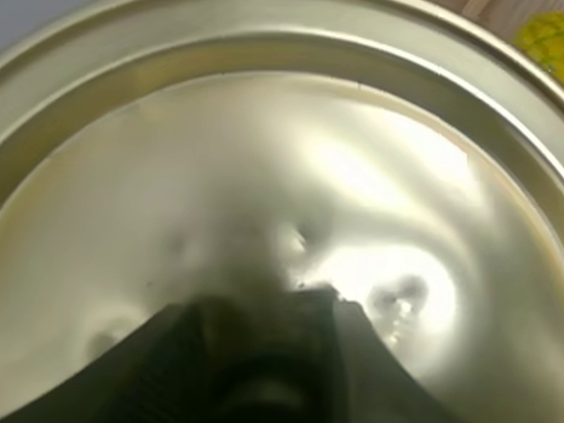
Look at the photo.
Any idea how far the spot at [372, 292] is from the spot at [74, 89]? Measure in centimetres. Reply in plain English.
Looks like 7.4 cm.
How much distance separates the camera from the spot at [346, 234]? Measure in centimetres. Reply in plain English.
Looks like 14.0 cm.
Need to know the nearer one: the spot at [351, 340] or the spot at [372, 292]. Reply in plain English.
The spot at [351, 340] is closer to the camera.
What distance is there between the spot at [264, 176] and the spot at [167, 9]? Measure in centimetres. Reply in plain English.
Approximately 3.9 cm.
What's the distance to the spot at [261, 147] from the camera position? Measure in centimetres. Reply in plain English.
Close to 13.9 cm.
